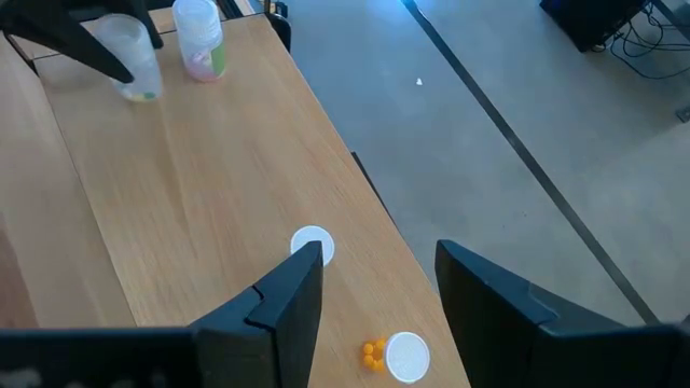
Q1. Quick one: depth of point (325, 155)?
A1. around 302mm

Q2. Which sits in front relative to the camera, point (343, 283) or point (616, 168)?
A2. point (343, 283)

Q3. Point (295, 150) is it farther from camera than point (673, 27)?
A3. no

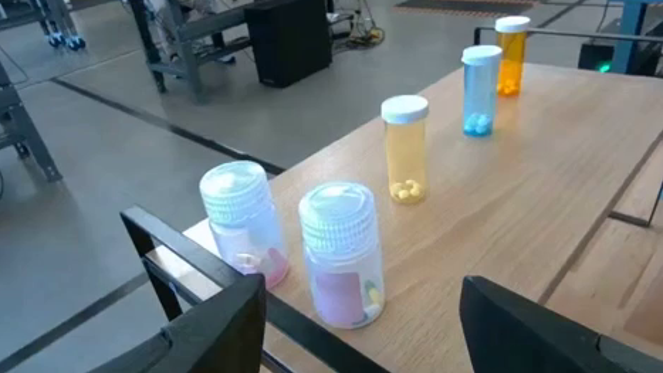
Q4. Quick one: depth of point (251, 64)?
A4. around 4012mm

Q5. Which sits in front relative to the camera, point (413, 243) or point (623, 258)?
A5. point (413, 243)

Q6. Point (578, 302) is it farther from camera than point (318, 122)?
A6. no

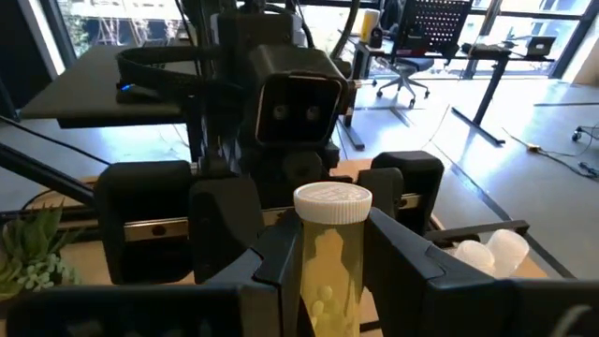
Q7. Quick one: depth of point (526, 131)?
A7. around 3023mm

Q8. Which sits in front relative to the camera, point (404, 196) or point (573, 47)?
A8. point (404, 196)

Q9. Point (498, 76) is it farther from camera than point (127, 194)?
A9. yes

